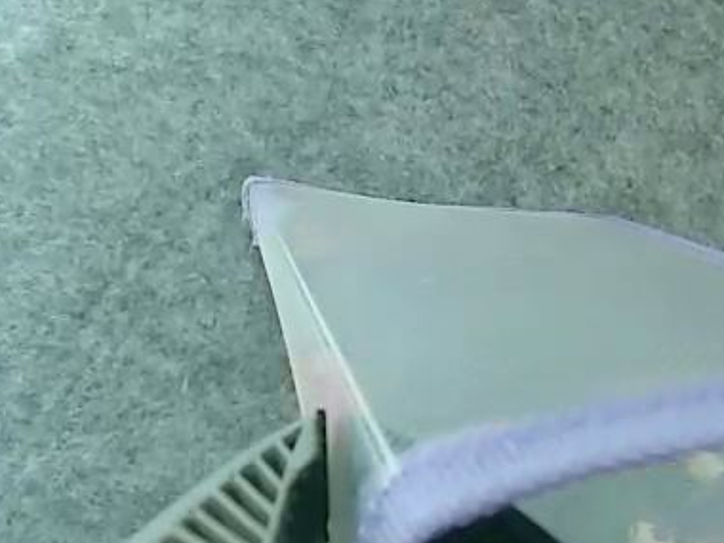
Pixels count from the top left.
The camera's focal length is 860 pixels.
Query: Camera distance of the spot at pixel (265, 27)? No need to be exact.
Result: 31 cm
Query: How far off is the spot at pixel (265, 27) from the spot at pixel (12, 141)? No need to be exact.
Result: 10 cm
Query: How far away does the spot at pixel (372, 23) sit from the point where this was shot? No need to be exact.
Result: 32 cm
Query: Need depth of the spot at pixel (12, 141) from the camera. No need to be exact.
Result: 28 cm
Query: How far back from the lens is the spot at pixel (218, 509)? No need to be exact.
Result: 11 cm
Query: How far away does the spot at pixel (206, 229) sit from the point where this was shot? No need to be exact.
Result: 29 cm
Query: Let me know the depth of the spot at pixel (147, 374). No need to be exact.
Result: 27 cm
